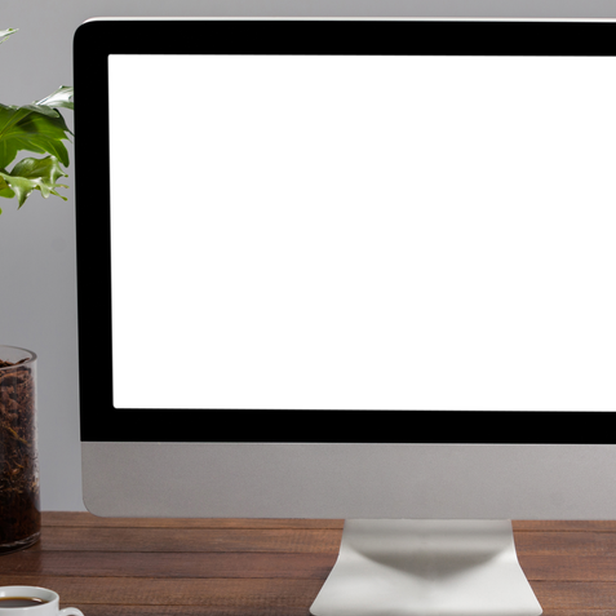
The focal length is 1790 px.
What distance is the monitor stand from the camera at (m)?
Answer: 1.37 meters
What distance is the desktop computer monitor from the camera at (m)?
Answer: 1.32 meters
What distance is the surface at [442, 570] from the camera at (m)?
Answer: 1.38 meters
